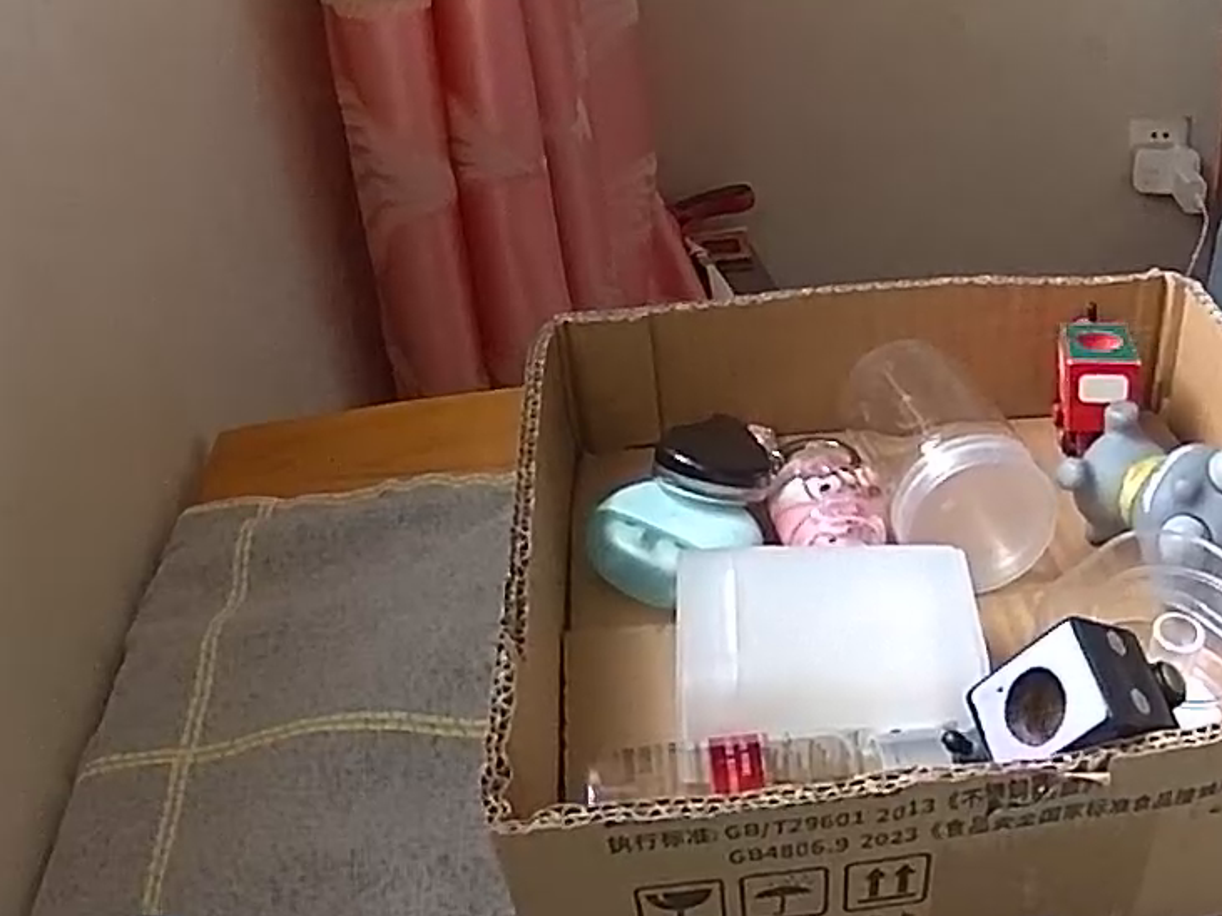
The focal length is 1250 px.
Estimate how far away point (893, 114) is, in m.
1.376
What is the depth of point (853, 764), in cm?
30.6
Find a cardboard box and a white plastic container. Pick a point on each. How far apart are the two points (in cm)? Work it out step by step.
Cardboard box: pixel (833, 883), depth ~ 28.2 cm
White plastic container: pixel (796, 641), depth ~ 32.8 cm
Gap across the image ~ 5.6 cm
Depth gap = 32.8 - 28.2 = 4.6 cm
Total distance = sqrt(gap across the image**2 + depth gap**2) = sqrt(5.6**2 + 4.6**2) = 7.2 cm
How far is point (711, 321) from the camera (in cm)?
45.6
